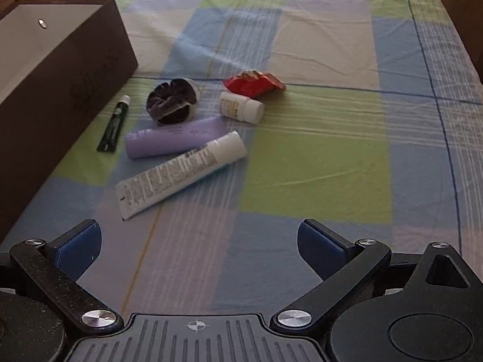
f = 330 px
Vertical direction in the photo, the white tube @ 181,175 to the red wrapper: up.
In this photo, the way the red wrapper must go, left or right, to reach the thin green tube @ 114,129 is left.
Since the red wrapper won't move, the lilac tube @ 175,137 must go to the right in the image to meet it.
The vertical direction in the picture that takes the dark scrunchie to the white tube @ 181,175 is down.
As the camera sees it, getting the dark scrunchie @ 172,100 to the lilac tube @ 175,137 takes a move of 0.004 meters to the right, 0.042 meters down and 0.009 meters back.
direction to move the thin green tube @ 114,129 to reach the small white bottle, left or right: right
